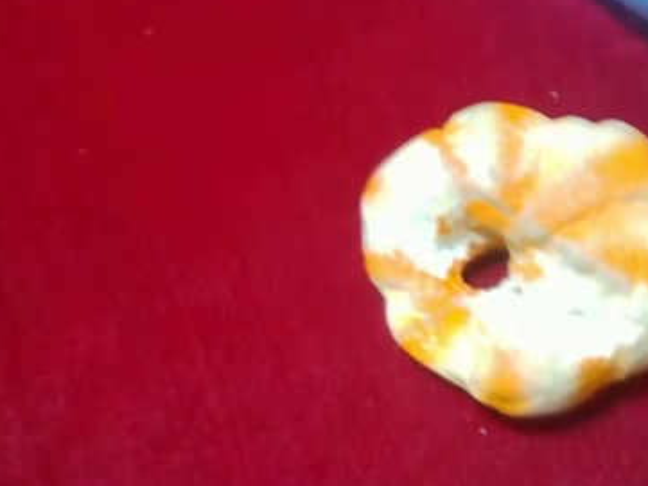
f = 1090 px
Judging from the image, how far is the spot at (78, 31) from the spot at (419, 83) (millimeters)? Leave out the unit.
132

Judging from the image, how far is the spot at (198, 382) from the spot at (52, 368) (millimeters)? Leave out the unit.
48

Judging from the image, how far is the spot at (191, 468) from the spot at (503, 178) (millimeters)? Leave out the unit.
136

